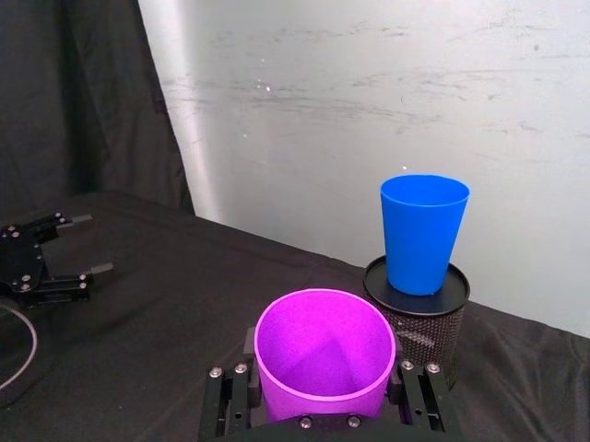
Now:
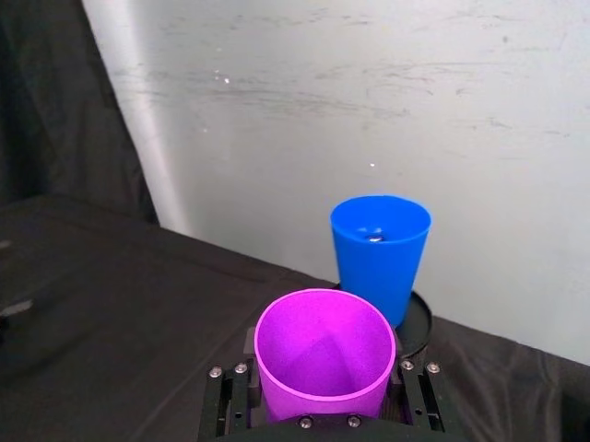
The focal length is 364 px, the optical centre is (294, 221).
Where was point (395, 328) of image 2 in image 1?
[434, 292]
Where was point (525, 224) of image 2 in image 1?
[556, 225]
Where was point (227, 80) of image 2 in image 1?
[268, 88]
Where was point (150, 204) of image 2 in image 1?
[190, 204]
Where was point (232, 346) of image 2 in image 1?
hidden
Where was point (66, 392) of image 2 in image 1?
[134, 350]
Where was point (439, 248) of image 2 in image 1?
[469, 249]
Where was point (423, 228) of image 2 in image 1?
[463, 197]
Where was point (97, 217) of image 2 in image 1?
[148, 210]
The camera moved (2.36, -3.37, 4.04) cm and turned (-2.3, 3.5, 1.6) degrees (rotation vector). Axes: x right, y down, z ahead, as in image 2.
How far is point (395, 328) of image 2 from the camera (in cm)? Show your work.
Match in image 1: (434, 292)
Lens distortion: small
Corrected for the turn = (434, 292) rotated by (2.3, -3.5, -1.6) degrees = (410, 272)
Disparity in y = 272 − 328 = -56 px
Pixels from centre = 272 − 221 = 51 px
Depth = (focal length × move down − pixels from centre × move ahead) ÷ disparity = (364 × (-3.37) − 51 × 4.04) ÷ (-56) = (-1226.68 − 206.04) ÷ (-56) = -1432.72 ÷ (-56) = 25.6 cm
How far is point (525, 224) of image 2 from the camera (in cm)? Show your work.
Match in image 1: (556, 225)
Lens distortion: small
Corrected for the turn = (556, 225) rotated by (2.3, -3.5, -1.6) degrees = (524, 204)
Disparity in y = 204 − 224 = -20 px
Pixels from centre = 204 − 221 = -17 px
Depth = (focal length × move down − pixels from centre × move ahead) ÷ disparity = (364 × (-3.37) − (-17) × 4.04) ÷ (-20) = (-1226.68 − (-68.68)) ÷ (-20) = -1158 ÷ (-20) = 57.9 cm
